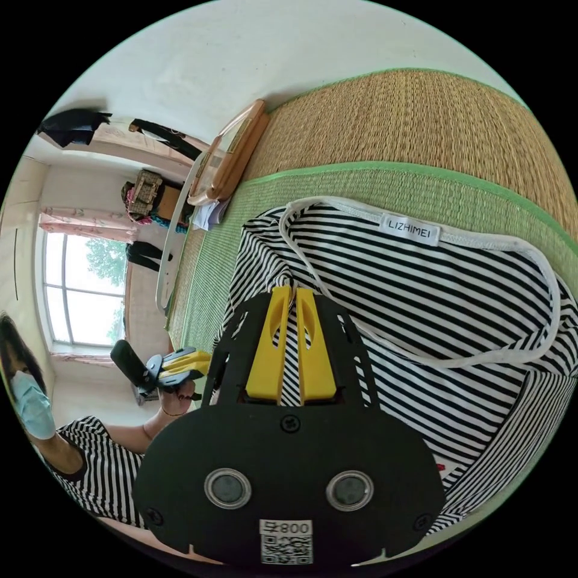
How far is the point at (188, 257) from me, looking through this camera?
Approx. 59.4 centimetres.
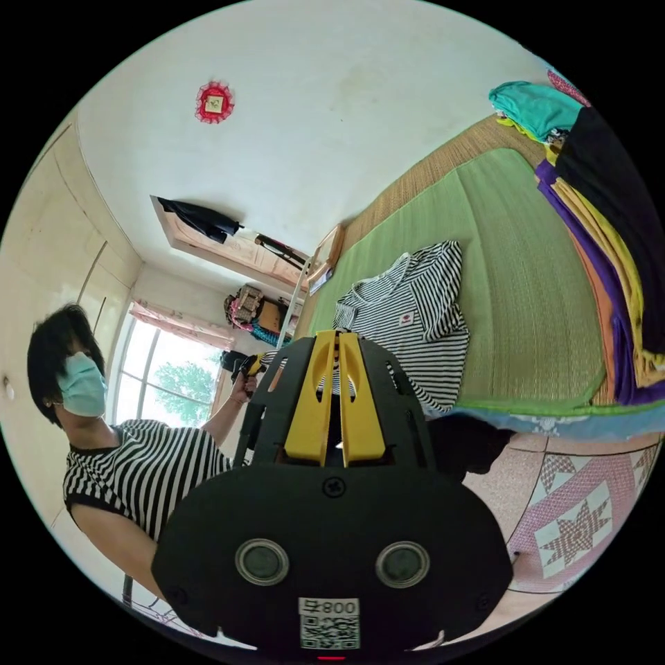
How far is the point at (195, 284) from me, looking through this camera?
Approx. 279.8 centimetres.
